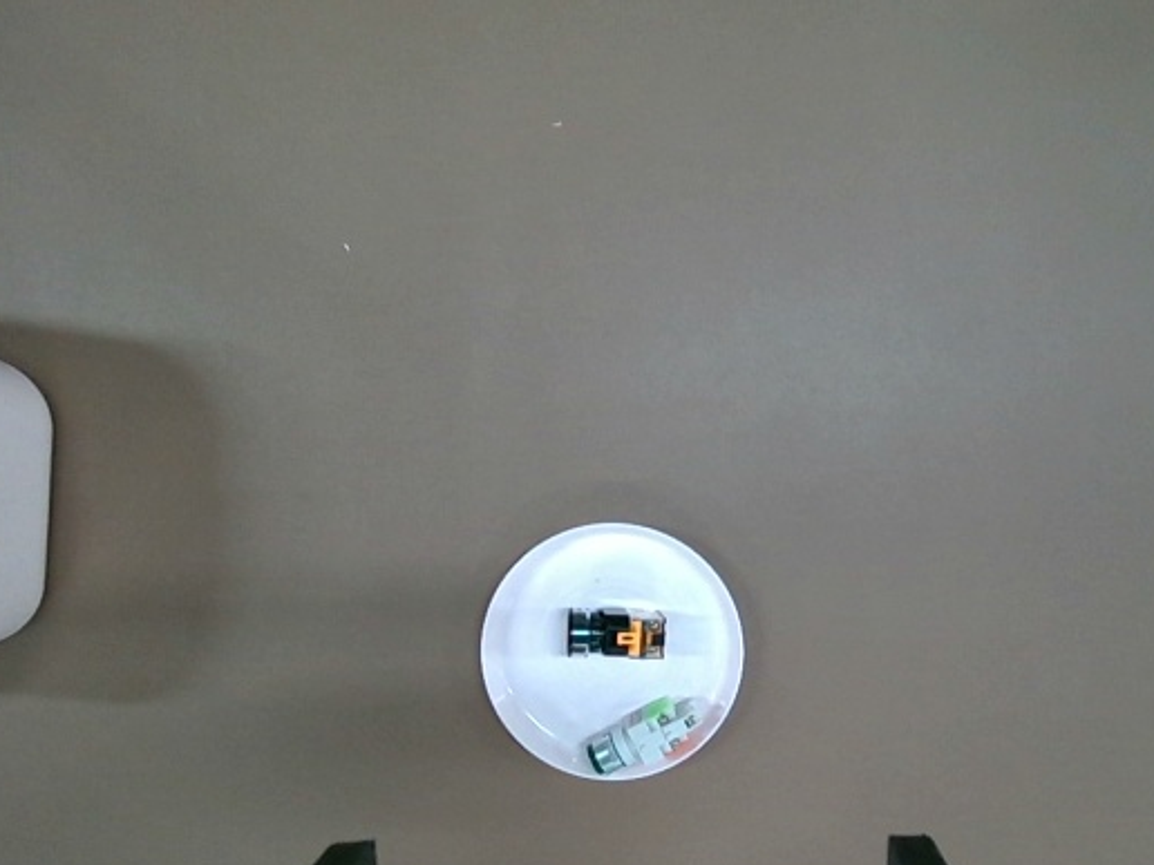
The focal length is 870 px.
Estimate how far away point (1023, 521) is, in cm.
62.7
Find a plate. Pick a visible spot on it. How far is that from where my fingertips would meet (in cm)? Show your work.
Where the fingertips would meet: pixel (632, 854), depth ≈ 16.4 cm
Plate: pixel (553, 698), depth ≈ 62.4 cm
Forward = object depth − fingertip depth = 62.4 − 16.4 = 46.0 cm
Right of the fingertips ≈ -8.7 cm
Down from the fingertips ≈ 5.4 cm
Total distance = √(forward² + right² + down²) = √(46.0² + (-8.7)² + 5.4²) = 47.1 cm
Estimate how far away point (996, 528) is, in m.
0.627
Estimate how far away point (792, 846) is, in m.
0.645
